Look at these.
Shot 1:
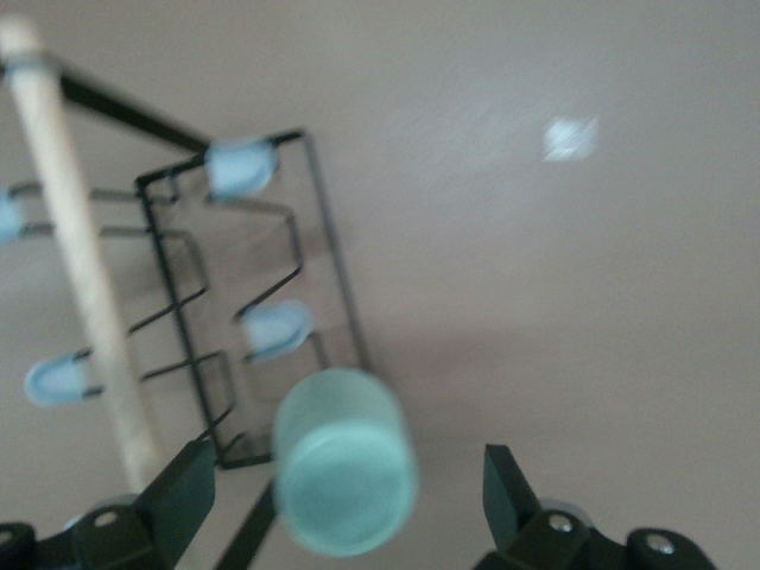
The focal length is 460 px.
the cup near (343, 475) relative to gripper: 0.6 cm to the left, then 2.4 cm down, then 2.8 cm forward.
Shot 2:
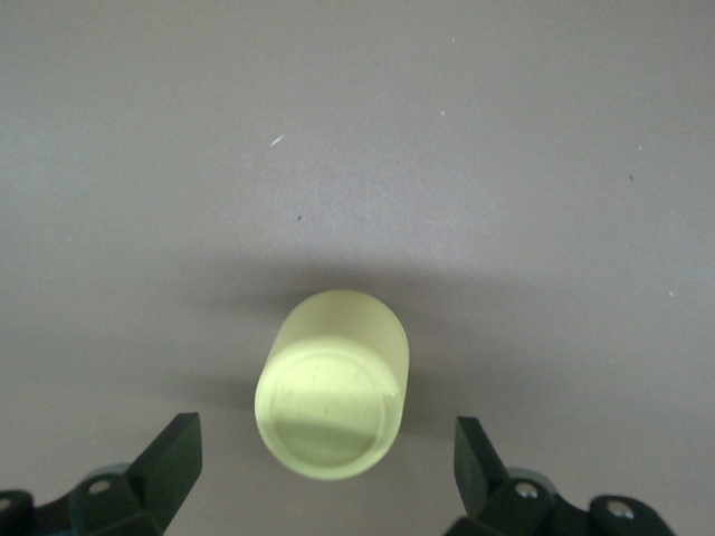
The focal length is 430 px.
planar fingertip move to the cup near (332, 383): 0.0 cm to the right, then 1.8 cm up.
